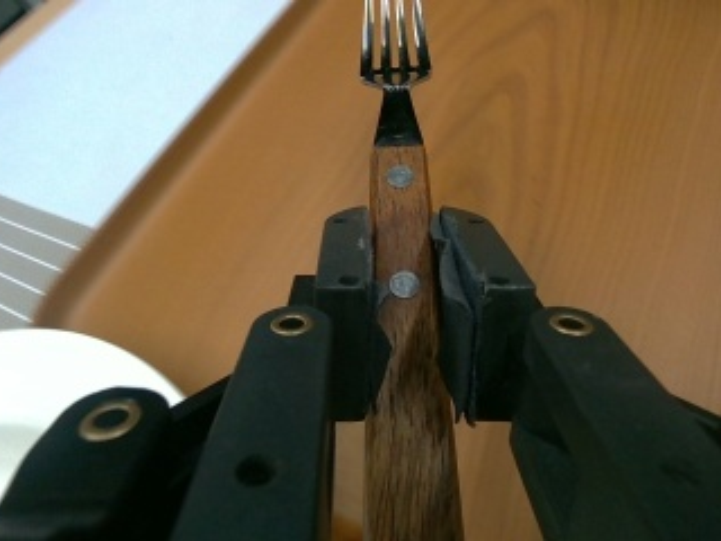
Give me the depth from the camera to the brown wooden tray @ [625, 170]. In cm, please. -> 17.8 cm
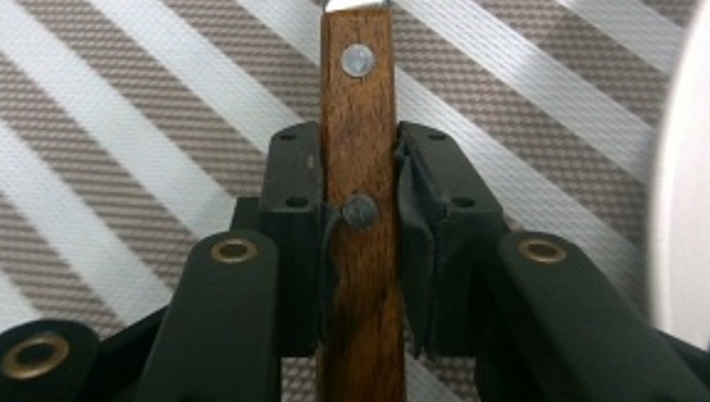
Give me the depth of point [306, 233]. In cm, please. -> 7.9 cm
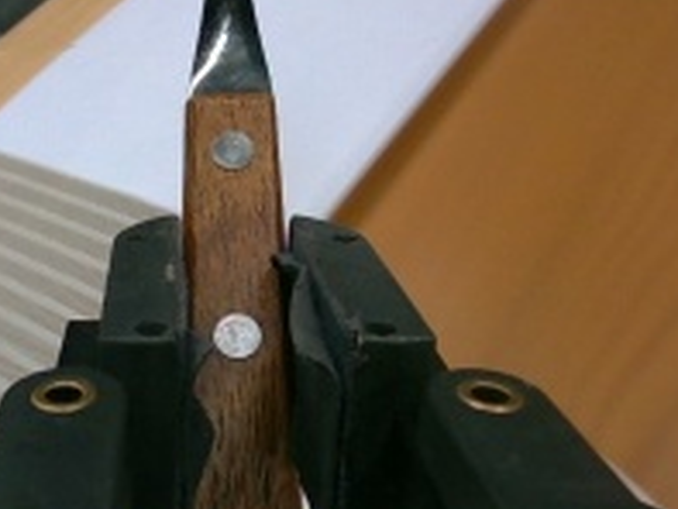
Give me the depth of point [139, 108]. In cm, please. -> 37.1 cm
